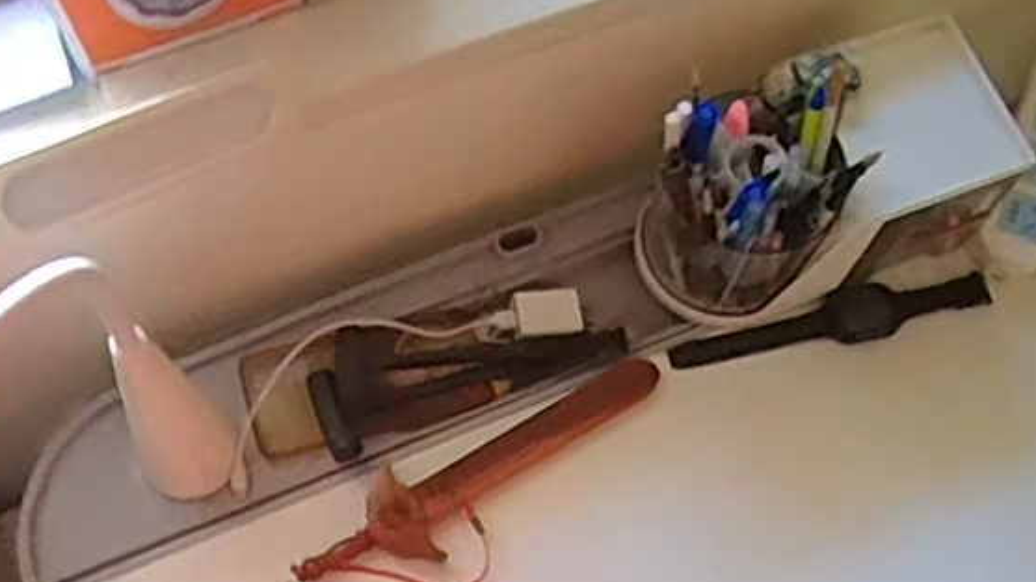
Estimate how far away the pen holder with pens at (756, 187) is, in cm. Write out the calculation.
Endpoints: (840, 50), (677, 316)
Physical size ≈ 21.3 cm
Size in pixels = √((840 - 677)² + (316 - 50)²) = 312 px
Focal length ≈ 1080 px
Depth = focal length × physical size / size in pixels = 1080 × 21.3 / 312 = 73.7 cm
